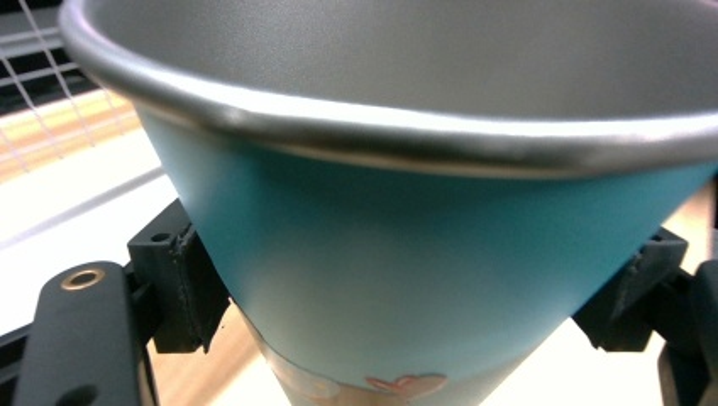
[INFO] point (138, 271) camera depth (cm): 7.1
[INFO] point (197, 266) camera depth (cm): 7.5
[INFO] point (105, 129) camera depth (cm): 35.1
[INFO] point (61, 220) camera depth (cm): 25.0
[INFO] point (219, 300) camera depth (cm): 8.5
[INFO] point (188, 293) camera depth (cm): 7.3
